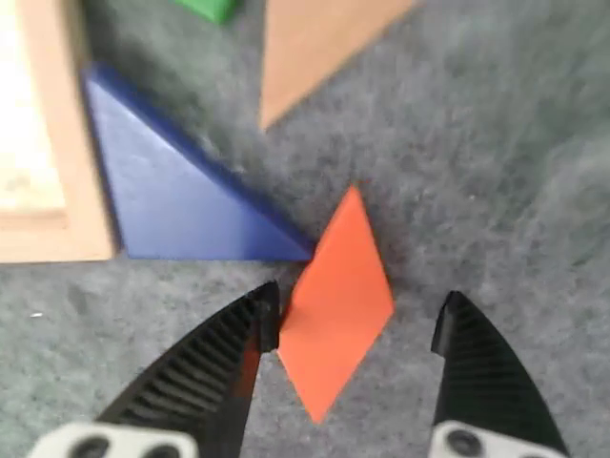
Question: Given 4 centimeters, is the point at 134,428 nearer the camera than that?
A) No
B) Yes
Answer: A

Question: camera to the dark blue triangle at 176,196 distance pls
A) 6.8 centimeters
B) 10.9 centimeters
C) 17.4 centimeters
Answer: B

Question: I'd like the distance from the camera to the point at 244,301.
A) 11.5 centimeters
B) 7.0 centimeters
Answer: A

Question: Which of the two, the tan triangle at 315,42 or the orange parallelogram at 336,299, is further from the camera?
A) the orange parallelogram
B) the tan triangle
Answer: A

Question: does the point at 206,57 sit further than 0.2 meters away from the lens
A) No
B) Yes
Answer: A

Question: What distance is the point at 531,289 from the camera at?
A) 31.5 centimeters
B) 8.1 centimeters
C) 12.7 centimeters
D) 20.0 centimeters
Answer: C

